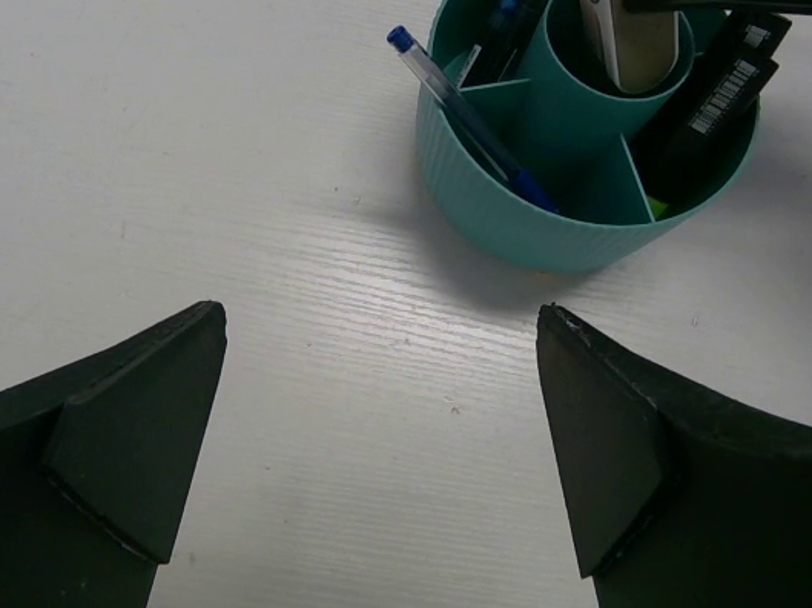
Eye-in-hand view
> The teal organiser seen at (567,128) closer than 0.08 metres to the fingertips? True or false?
false
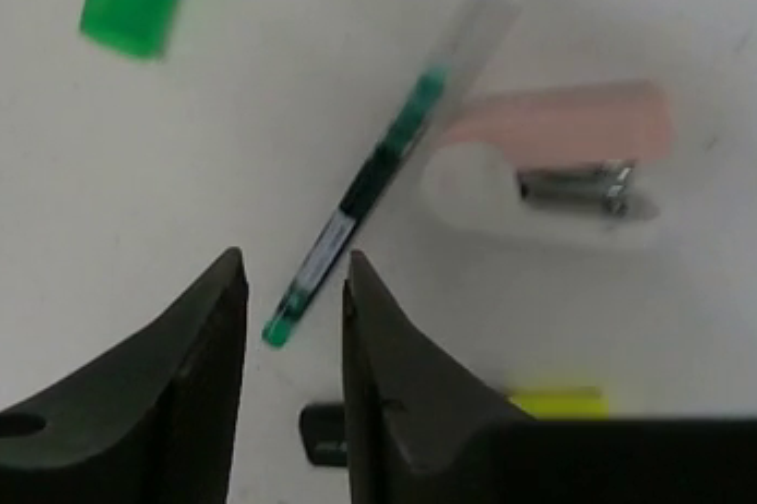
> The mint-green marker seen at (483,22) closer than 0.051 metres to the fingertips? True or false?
false
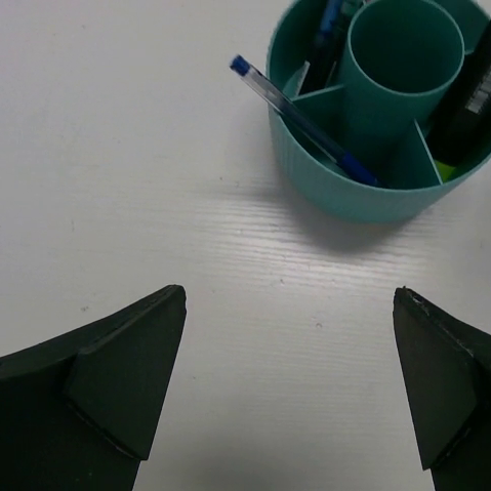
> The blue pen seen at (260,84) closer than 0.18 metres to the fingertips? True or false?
true
